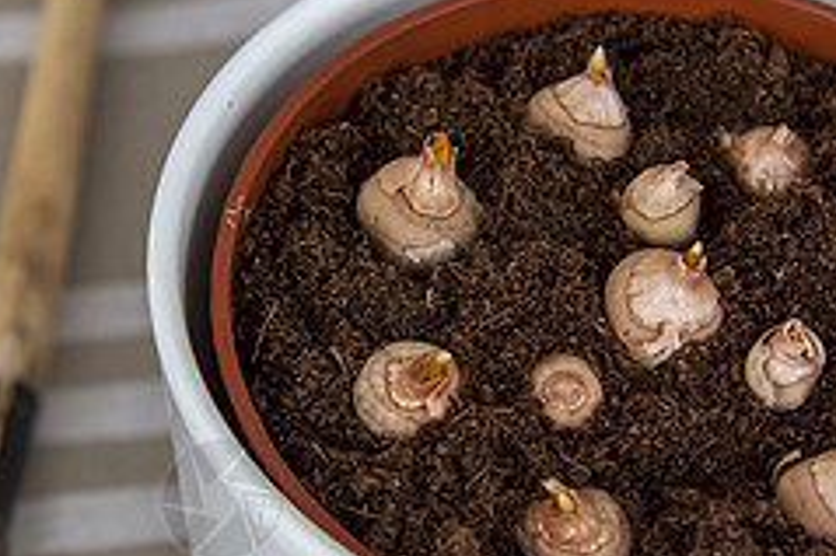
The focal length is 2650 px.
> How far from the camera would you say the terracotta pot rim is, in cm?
It's about 57.7 cm away.
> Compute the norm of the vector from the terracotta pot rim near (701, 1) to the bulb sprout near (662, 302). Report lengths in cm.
They're about 8.8 cm apart.
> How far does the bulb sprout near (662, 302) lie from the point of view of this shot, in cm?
About 52.1 cm from the camera.
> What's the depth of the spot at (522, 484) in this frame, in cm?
I'd say 51.4 cm.
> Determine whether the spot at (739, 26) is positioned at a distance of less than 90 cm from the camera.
Yes.
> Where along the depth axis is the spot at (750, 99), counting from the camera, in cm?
Estimated at 56.7 cm.
